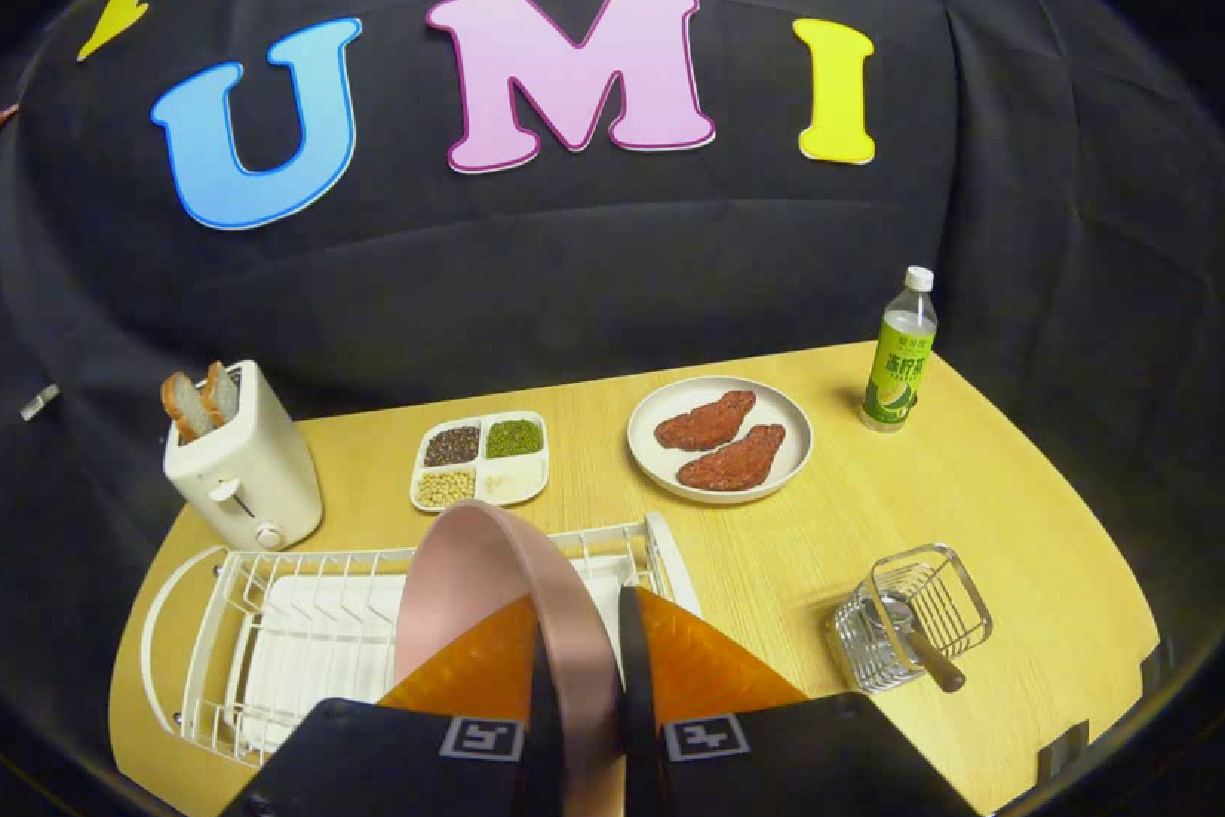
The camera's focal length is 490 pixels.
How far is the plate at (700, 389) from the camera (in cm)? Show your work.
Actual size: about 20.6 cm
Opposite edges: (628, 439), (813, 439)
Size in pixels = 813 - 628 = 185 px
Distance = focal length * actual size / size in pixels = 490 * 20.6 / 185 = 54.6 cm
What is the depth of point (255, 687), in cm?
27.2
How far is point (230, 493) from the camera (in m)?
0.342
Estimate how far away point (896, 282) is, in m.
0.764
